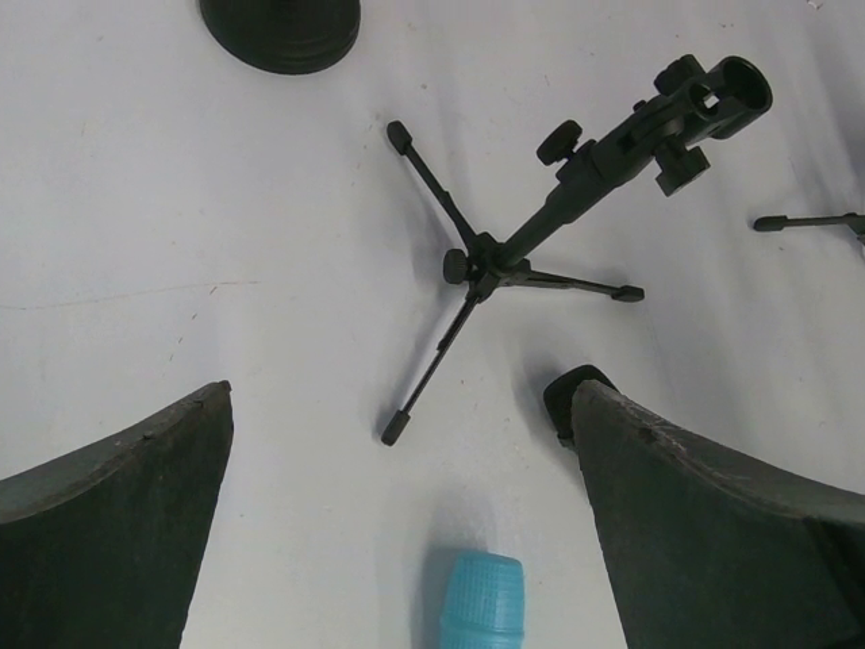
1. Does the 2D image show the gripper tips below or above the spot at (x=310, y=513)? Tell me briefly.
The gripper tips appear above the spot at (x=310, y=513) in the 2D image.
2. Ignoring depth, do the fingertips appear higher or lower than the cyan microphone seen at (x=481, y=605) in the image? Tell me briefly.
In the image, the fingertips appear higher than the cyan microphone seen at (x=481, y=605).
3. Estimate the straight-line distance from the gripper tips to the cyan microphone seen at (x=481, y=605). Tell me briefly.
From the fingertips, the distance to the cyan microphone seen at (x=481, y=605) comes to 0.199 metres.
